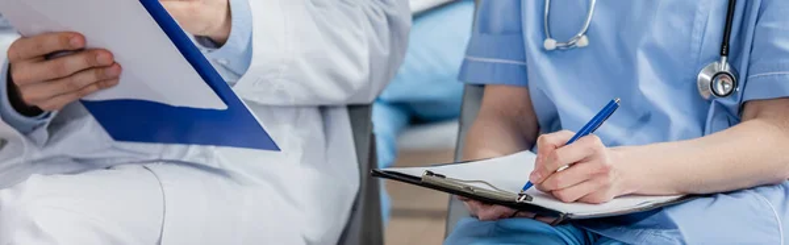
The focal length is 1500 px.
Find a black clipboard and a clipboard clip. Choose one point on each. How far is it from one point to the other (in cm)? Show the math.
Black clipboard: pixel (505, 196), depth ≈ 142.1 cm
Clipboard clip: pixel (474, 189), depth ≈ 142.6 cm
Offset in the image plane ≈ 3.1 cm
Depth offset = 142.6 - 142.1 = 0.5 cm
Straight-line distance = √(offset in the image plane² + depth offset²) = √(3.1² + 0.5²) = 3.1 cm
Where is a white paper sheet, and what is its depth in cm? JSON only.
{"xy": [517, 178], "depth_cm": 154.4}
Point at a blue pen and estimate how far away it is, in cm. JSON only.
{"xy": [584, 132], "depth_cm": 146.4}
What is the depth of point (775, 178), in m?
1.566
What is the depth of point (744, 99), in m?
1.583
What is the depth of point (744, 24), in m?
1.603
